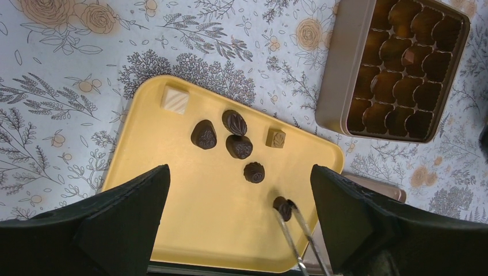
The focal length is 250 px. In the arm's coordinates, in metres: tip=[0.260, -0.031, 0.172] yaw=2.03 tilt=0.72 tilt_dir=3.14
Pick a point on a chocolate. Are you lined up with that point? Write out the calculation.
Chocolate: pixel (204, 137)
Spot straight below the gripper: (194, 127)
Offset right in the image ≈ 0.009 m
Offset up in the image ≈ -0.012 m
Image right, in the arm's axes = (cos(yaw), sin(yaw)) = (cos(2.03), sin(2.03)) = (-0.443, 0.896)
Image up, in the arm's axes = (-sin(yaw), cos(yaw)) = (-0.896, -0.443)
Move = offset right · image right + offset up · image up = 0.009 · (-0.443, 0.896) + (-0.012) · (-0.896, -0.443) = (0.007, 0.013) m
New position = tip + move = (0.260, -0.031) + (0.007, 0.013) = (0.267, -0.018) m
Length of the move = √(0.007² + 0.013²) = 0.015 m
Lined up (within 0.02 m)? 0.015 < 0.02, so yes
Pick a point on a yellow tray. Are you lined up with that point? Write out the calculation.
Yellow tray: pixel (219, 232)
Spot straight below the gripper: (194, 127)
Offset right in the image ≈ 0.029 m
Offset up in the image ≈ -0.153 m
Image right, in the arm's axes = (cos(yaw), sin(yaw)) = (cos(2.03), sin(2.03)) = (-0.443, 0.896)
Image up, in the arm's axes = (-sin(yaw), cos(yaw)) = (-0.896, -0.443)
Move = offset right · image right + offset up · image up = 0.029 · (-0.443, 0.896) + (-0.153) · (-0.896, -0.443) = (0.124, 0.094) m
New position = tip + move = (0.260, -0.031) + (0.124, 0.094) = (0.384, 0.063) m
Length of the move = √(0.124² + 0.094²) = 0.156 m
Lined up (within 0.02 m)? 0.156 ≥ 0.02, so no
